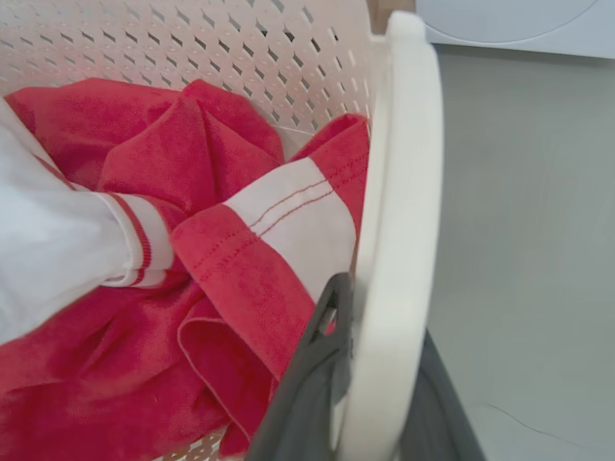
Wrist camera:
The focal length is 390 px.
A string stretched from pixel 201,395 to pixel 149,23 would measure 16.9 cm.
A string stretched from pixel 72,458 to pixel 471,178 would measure 24.0 cm.
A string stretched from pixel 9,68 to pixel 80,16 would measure 6.2 cm.
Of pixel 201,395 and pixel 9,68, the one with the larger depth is pixel 9,68.
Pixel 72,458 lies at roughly 16.1 cm from the camera.
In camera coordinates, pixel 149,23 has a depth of 19.5 cm.
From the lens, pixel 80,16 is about 20.0 cm away.
